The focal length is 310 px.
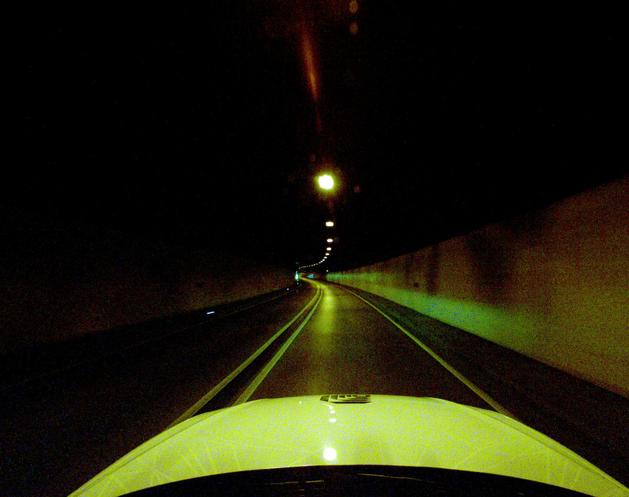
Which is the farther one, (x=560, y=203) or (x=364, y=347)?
(x=364, y=347)

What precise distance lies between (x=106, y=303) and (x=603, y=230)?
34.9ft

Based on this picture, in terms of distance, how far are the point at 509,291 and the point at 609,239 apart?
2.41 m

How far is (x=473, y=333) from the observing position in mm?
7186

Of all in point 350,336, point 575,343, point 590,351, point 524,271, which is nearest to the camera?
point 590,351

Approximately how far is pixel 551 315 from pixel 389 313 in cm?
842

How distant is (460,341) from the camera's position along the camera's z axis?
20.6ft

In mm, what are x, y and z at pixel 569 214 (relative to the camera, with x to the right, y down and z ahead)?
(3818, -503, 4329)

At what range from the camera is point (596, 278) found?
12.3 ft

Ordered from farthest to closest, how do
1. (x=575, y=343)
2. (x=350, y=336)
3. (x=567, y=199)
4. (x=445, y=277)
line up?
1. (x=445, y=277)
2. (x=350, y=336)
3. (x=567, y=199)
4. (x=575, y=343)

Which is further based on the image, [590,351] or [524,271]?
[524,271]

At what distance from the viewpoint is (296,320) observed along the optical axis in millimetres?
11317

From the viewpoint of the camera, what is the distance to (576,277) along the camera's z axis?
410 cm

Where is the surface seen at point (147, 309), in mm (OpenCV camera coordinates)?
(-5301, 1993, 10389)

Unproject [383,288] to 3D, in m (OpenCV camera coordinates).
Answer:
(5.15, 2.86, 21.86)

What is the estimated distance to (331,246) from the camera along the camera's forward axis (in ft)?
112

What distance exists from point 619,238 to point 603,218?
1.24 feet

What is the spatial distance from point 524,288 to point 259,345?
5.63 m

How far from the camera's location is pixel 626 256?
11.0 ft

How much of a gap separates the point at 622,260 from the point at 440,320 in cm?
662

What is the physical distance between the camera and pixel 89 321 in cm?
810

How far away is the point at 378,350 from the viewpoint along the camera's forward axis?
6338 mm

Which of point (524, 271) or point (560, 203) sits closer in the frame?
point (560, 203)
